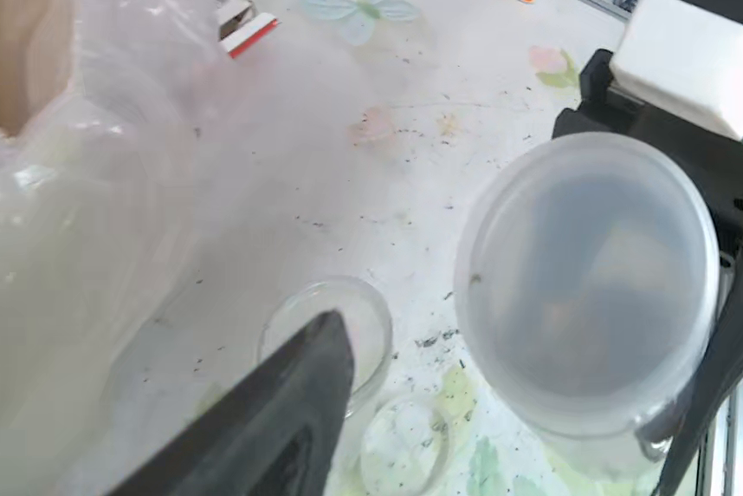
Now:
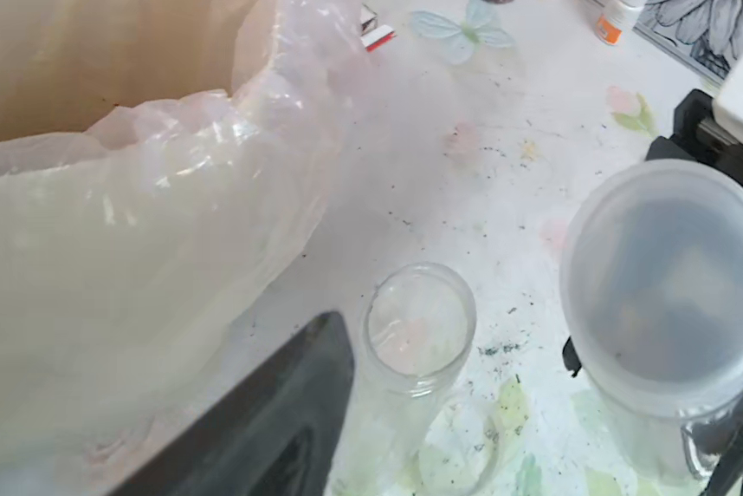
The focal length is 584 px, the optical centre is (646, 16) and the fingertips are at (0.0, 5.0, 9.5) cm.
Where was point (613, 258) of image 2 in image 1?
[527, 252]
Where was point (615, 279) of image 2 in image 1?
[533, 274]
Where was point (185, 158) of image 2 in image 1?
out of view
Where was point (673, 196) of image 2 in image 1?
[586, 172]
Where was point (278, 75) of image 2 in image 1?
[82, 98]
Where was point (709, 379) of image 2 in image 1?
[649, 380]
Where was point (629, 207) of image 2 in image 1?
[539, 193]
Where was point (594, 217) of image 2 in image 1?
[494, 212]
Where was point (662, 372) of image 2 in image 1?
[595, 380]
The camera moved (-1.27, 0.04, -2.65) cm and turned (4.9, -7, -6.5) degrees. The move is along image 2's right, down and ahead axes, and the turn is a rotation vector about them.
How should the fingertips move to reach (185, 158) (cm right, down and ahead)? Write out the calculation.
In image 1: out of view, so can't triangulate
Depth by eye ≈ 19.2 cm
Right of the camera ≈ -15.1 cm
Down from the camera ≈ 4.4 cm
Offset = (right, down, depth) − fingertips = (-15.1, 4.4, 19.2) − (0.0, 5.0, 9.5) = (-15.1, -0.6, 9.7) cm
Between the fingers? no
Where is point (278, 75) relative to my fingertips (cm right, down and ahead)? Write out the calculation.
In image 1: (82, 98)
Lens distortion: small
Without the rotation = (82, 98) rotated by (-4.9, 7, 6.5) degrees = (193, 83)
Parallax in x = 193 − 278 = -85 px
Pixels from centre = 193 − 646 = -453 px
Depth = (focal length × move right − pixels from centre × move ahead) ÷ parallax = (584 × (-1.27) − (-453) × (-2.65)) ÷ (-85) = (-741.68 − 1200.45) ÷ (-85) = -1942.13 ÷ (-85) = 22.8 cm
Right of the camera ≈ -14.4 cm
Down from the camera ≈ 2.1 cm
Offset = (right, down, depth) − fingertips = (-14.4, 2.1, 22.8) − (0.0, 5.0, 9.5) = (-14.4, -2.9, 13.3) cm
Between the fingers? no
